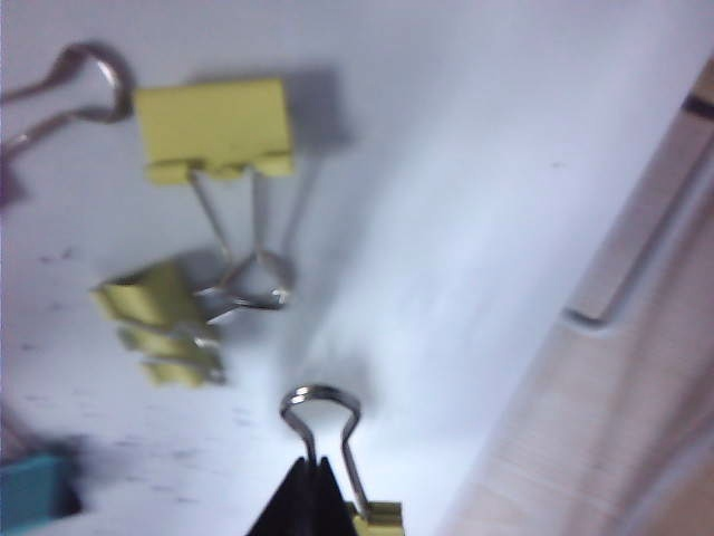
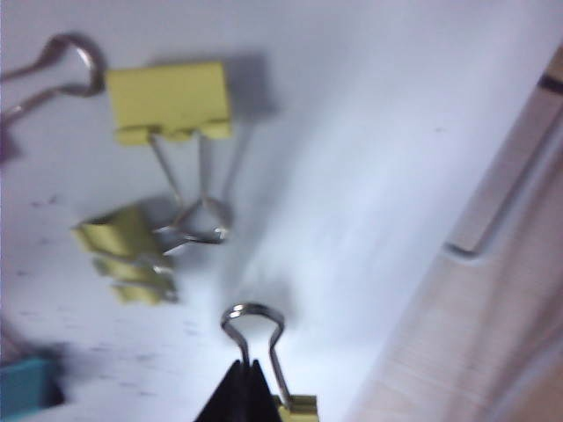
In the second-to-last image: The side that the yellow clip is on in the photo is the left.
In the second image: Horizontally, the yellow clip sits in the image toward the left.
